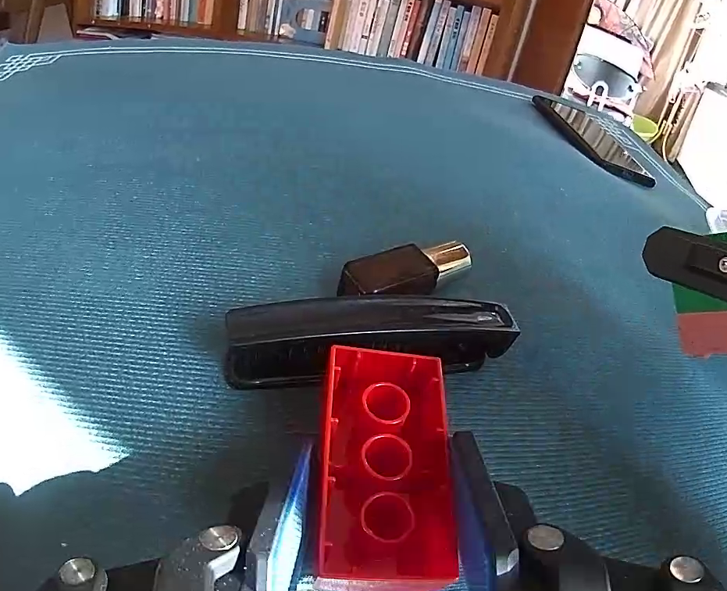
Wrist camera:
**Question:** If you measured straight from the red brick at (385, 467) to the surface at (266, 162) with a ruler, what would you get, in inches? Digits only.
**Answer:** 7.8

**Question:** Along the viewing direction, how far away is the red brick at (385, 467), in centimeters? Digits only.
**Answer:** 11.4

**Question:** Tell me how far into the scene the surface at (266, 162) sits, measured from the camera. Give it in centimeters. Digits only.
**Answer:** 26.0

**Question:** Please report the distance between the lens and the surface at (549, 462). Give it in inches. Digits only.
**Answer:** 5.9

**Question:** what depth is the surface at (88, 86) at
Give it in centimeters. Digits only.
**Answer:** 31.8

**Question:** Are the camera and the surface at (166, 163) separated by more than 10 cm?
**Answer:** yes

